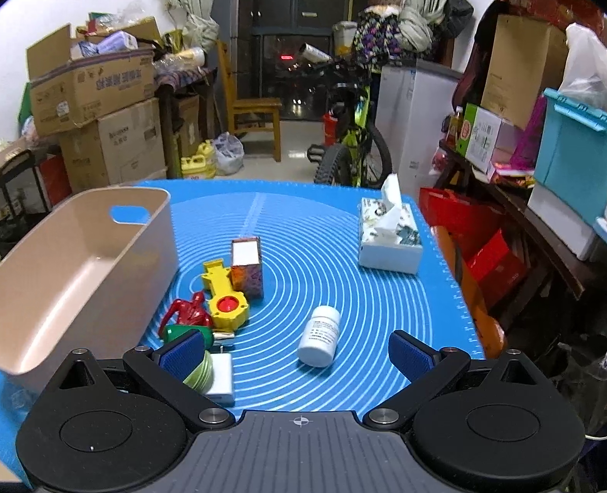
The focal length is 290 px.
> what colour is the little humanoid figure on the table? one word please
red
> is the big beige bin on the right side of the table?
no, it's on the left side.
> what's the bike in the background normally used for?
riding around
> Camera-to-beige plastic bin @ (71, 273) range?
about 0.346 m
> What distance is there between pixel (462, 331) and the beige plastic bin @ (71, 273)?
about 0.584 m
